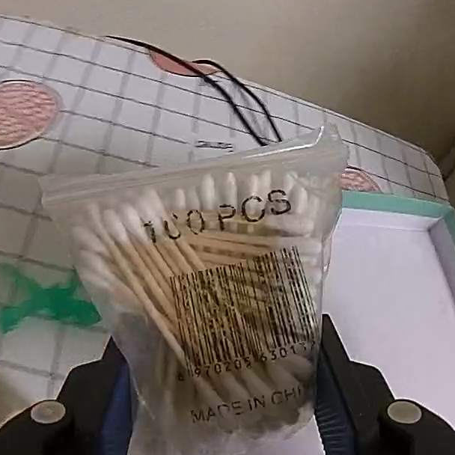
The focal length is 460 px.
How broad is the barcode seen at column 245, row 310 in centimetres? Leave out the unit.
3.3
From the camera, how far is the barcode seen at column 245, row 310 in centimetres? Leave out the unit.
10.7
